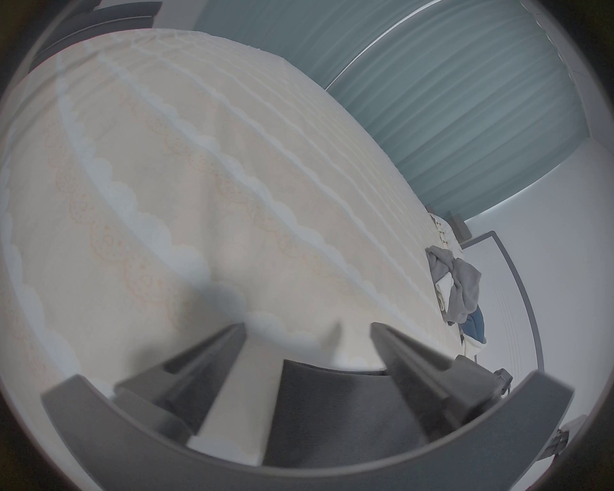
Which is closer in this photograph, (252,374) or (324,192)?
(252,374)

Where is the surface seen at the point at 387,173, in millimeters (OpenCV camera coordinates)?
(297, -265, 537)

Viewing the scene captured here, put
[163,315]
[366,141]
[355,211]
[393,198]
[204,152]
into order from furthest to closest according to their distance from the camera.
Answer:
1. [366,141]
2. [393,198]
3. [355,211]
4. [204,152]
5. [163,315]

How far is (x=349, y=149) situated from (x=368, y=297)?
1.058 ft

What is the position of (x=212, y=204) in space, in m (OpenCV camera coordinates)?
(-0.057, -0.026, 0.092)

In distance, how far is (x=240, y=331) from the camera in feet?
0.239

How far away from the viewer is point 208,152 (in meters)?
0.103

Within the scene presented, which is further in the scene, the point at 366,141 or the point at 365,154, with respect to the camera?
the point at 366,141

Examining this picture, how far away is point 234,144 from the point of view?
0.123 meters

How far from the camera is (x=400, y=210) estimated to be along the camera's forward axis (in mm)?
399

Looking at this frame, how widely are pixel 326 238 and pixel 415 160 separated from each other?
1442 millimetres

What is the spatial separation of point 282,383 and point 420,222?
0.692 meters

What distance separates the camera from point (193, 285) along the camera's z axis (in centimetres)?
7.0

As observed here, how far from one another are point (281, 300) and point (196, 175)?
98 mm

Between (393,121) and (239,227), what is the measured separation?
1.417 m

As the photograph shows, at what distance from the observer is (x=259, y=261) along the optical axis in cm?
9.8

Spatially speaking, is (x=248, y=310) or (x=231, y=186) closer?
(x=248, y=310)

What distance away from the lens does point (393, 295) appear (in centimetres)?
18.7

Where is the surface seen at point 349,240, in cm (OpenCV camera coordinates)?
(4.5, -0.6, 16.9)

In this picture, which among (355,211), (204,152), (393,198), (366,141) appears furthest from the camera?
(366,141)

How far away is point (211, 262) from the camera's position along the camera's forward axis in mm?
80

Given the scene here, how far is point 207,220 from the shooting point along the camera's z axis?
8.7 centimetres

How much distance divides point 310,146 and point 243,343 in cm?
23.6
